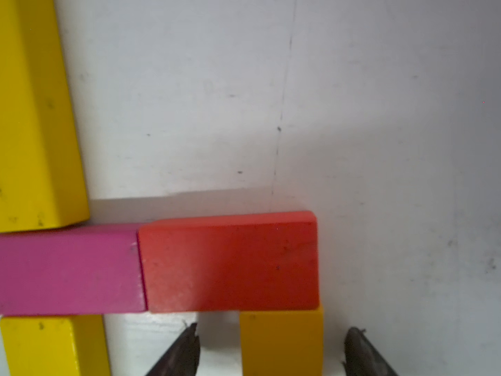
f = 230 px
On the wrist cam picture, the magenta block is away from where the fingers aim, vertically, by 3.2 centimeters up.
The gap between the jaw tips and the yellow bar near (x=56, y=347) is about 8.4 centimeters.
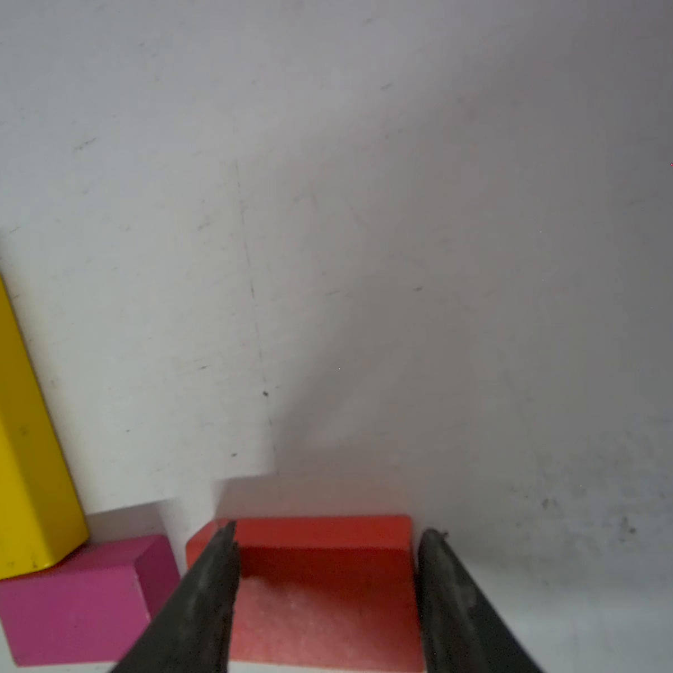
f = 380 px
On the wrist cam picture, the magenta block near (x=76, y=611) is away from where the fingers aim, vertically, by 3.4 centimeters down.
